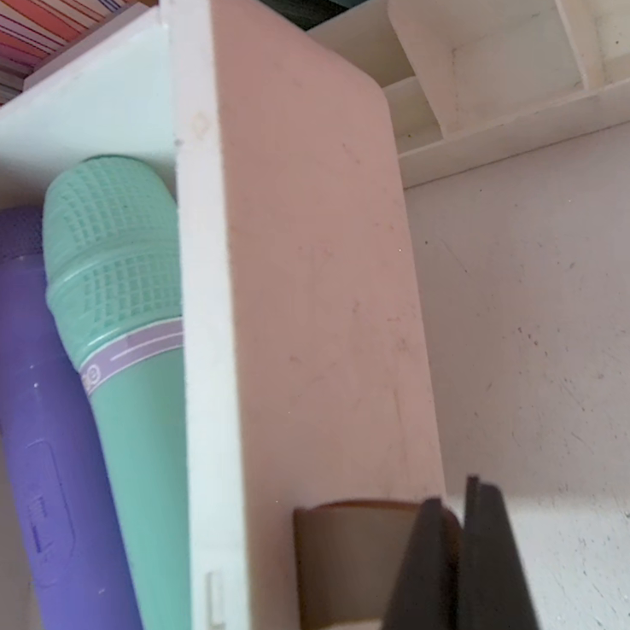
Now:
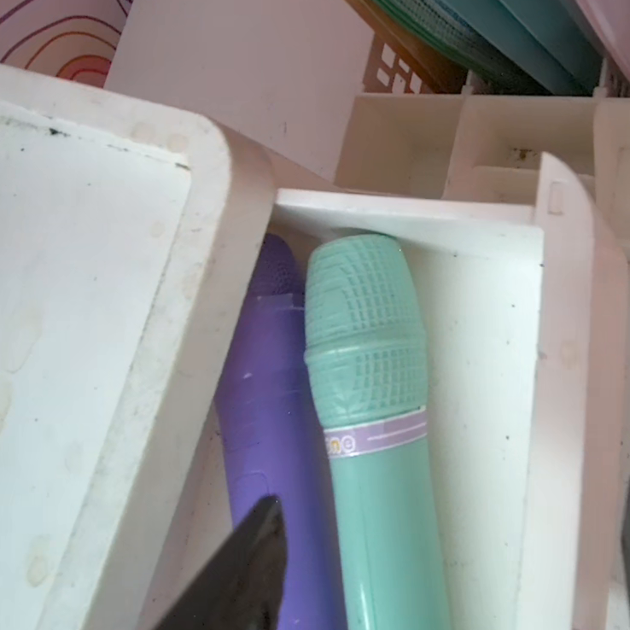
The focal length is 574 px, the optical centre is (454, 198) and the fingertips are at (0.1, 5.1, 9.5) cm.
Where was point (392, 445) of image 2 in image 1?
[141, 358]
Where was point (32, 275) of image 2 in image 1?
out of view
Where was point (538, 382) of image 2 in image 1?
[181, 175]
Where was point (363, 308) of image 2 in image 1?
[86, 226]
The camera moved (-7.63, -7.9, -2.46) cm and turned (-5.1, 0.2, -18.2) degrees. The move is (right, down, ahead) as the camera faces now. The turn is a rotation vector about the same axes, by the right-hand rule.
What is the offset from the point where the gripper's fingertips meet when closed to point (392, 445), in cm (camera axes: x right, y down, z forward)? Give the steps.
In image 1: (141, 358)
Lens distortion: small
Corrected for the turn = (141, 358) rotated by (5.1, -0.2, 18.2) degrees = (116, 201)
Disparity in x = 116 − 392 = -276 px
Pixels from centre = 116 − 454 = -338 px
Depth = (focal length × move right − pixels from centre × move ahead) / disparity = (574 × (-7.63) − (-338) × (-2.46)) / (-276) = (-4379.62 − 831.48) / (-276) = -5211.1 / (-276) = 18.9 cm
Right of the camera ≈ -2.0 cm
Down from the camera ≈ 7.6 cm
From the fingertips = (right, down, depth) − fingertips = (-2.0, 7.6, 18.9) − (0.1, 5.1, 9.5) = (-2.1, 2.5, 9.4) cm
Between the fingers? no
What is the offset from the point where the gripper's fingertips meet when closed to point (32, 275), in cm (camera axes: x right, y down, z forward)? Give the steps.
In image 1: out of view, so can't triangulate
Depth ≈ 22.7 cm
Right of the camera ≈ -16.7 cm
Down from the camera ≈ 2.8 cm
From the fingertips = (right, down, depth) − fingertips = (-16.7, 2.8, 22.7) − (0.1, 5.1, 9.5) = (-16.8, -2.3, 13.2) cm
Between the fingers? no
